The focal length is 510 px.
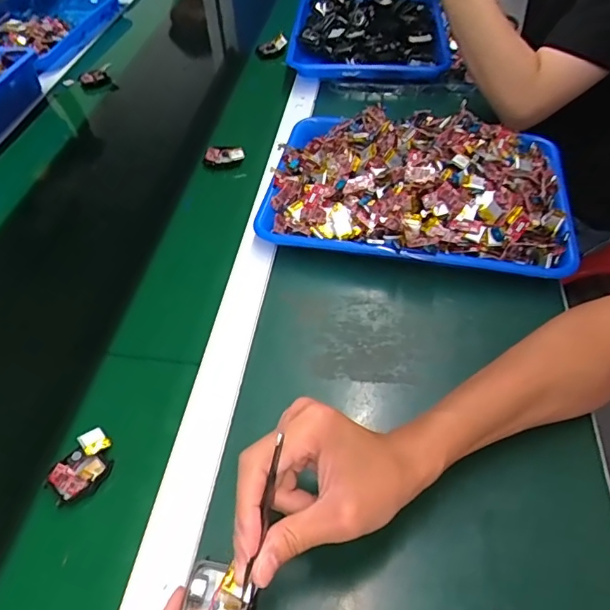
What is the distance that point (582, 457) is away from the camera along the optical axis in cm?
39.5

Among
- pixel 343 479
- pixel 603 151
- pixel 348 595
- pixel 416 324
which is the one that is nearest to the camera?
pixel 343 479

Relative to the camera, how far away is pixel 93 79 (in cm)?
82.9

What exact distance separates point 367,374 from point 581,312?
18.0 cm

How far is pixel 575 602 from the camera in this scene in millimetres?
336

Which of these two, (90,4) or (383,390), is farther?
(90,4)

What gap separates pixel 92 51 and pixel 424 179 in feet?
2.62

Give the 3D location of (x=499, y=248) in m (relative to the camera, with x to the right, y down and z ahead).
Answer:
(0.194, -0.056, 0.505)

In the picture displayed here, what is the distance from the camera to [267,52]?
885mm

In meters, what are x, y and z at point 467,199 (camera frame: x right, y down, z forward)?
(0.163, -0.106, 0.508)

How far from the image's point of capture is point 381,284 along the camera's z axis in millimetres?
529

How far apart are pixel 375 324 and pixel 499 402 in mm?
155

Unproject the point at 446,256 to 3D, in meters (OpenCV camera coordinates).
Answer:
(0.140, -0.048, 0.500)

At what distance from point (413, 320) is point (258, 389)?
16.3cm

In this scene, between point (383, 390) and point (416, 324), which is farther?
point (416, 324)

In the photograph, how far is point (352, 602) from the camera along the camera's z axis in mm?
345

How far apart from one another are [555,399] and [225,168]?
481 mm

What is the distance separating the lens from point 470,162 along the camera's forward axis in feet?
1.80

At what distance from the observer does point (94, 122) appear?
2.17 metres

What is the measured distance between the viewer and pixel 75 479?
1.292 feet

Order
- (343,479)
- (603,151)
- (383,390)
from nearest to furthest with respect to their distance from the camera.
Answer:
(343,479), (383,390), (603,151)

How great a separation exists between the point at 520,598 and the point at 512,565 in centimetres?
2.1
